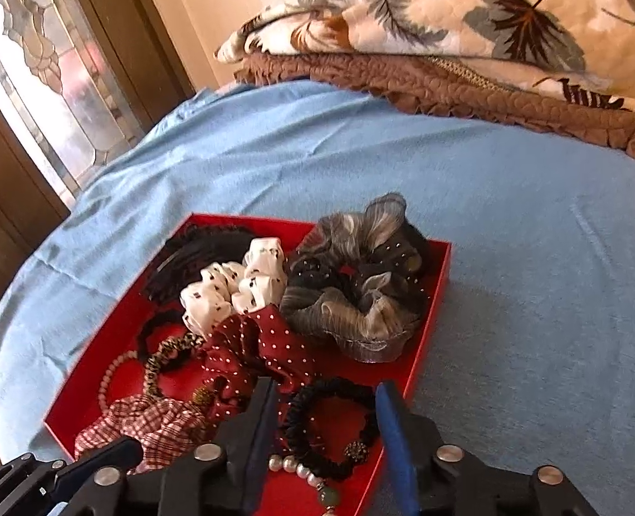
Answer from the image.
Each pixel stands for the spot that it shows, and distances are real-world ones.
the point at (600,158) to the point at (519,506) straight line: 40.7 cm
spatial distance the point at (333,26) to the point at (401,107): 15.7 cm
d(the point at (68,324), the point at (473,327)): 39.2 cm
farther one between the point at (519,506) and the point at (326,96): the point at (326,96)
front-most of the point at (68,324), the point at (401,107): the point at (68,324)
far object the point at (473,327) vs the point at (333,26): the point at (333,26)
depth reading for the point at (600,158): 28.6 cm
